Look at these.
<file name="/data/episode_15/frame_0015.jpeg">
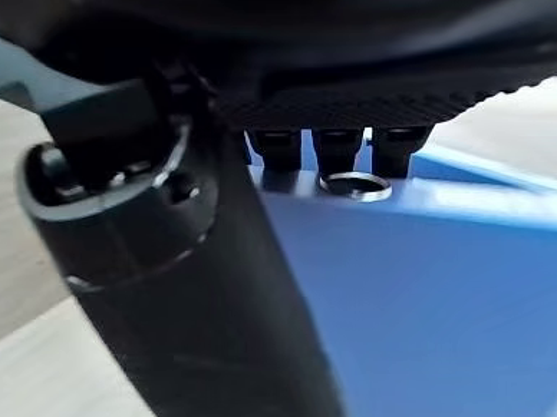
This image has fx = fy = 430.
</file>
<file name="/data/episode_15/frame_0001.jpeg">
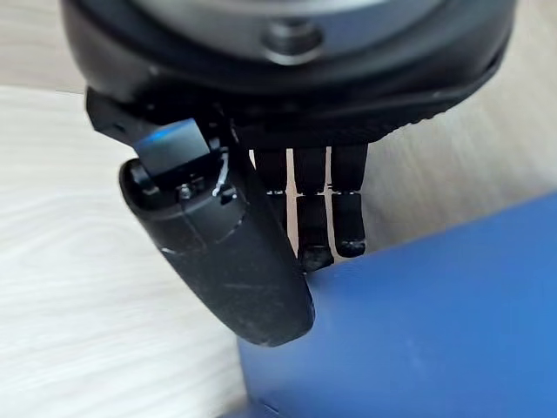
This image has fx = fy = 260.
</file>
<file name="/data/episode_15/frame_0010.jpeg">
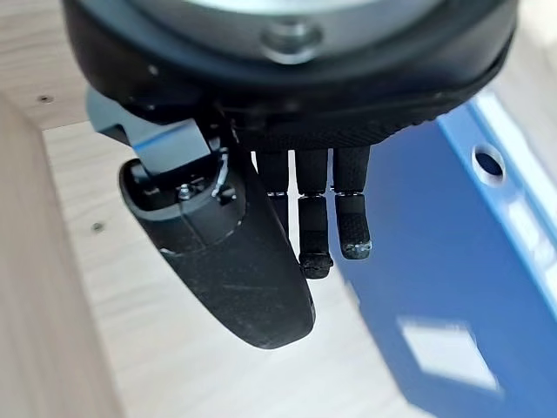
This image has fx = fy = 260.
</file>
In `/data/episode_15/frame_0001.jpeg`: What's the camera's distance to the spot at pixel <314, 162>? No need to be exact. approximately 13cm
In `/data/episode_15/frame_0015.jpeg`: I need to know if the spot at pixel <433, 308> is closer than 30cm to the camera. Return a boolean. true
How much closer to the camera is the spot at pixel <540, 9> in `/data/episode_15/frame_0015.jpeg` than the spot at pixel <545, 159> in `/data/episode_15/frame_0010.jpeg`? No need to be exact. 13cm
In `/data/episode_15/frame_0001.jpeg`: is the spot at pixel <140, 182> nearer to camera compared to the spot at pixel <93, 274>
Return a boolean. true
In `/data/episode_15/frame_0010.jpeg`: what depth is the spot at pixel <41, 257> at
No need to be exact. approximately 25cm
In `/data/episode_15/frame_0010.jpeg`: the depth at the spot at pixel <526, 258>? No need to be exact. approximately 15cm
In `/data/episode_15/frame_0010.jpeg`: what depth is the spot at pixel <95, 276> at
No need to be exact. approximately 31cm
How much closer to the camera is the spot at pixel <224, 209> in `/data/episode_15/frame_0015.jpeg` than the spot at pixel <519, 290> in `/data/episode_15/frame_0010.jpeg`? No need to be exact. 10cm
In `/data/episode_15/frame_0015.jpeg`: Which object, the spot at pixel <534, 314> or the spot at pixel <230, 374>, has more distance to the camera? the spot at pixel <534, 314>
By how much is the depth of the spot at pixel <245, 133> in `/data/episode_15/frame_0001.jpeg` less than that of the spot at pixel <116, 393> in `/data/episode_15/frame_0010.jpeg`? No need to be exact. 22cm
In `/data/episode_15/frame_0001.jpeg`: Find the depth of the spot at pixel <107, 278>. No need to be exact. approximately 22cm
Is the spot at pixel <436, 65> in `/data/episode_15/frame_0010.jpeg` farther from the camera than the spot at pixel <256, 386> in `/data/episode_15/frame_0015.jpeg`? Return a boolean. false
